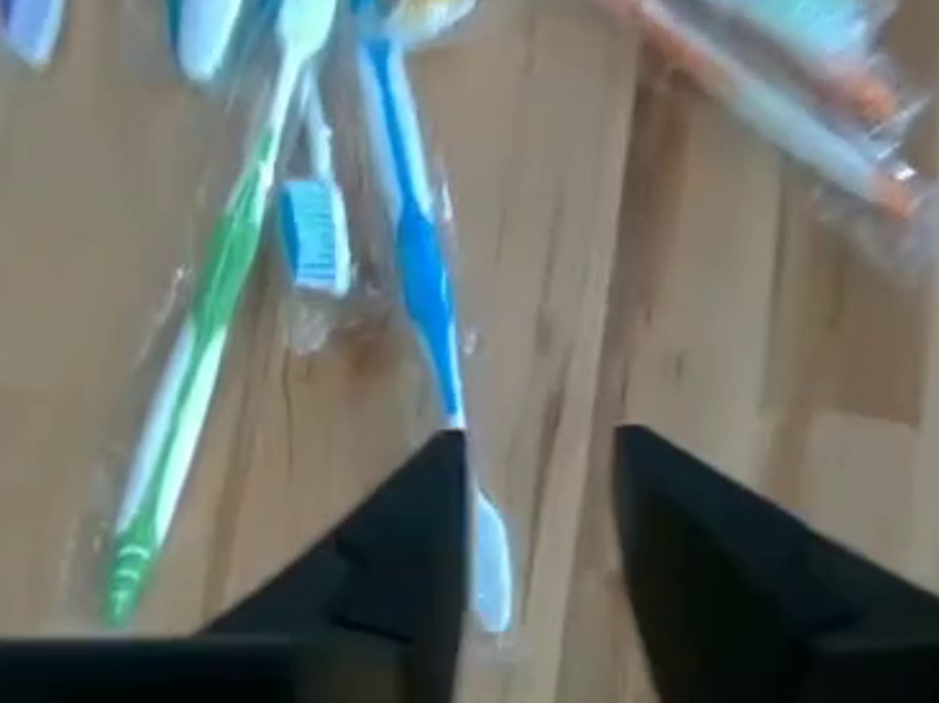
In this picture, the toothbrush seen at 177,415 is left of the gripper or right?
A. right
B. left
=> B
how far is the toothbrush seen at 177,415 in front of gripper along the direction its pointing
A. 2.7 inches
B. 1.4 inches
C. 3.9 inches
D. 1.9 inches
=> C
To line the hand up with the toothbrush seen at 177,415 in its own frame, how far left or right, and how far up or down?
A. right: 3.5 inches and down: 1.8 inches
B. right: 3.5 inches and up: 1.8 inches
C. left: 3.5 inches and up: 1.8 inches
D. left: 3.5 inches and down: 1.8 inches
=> D
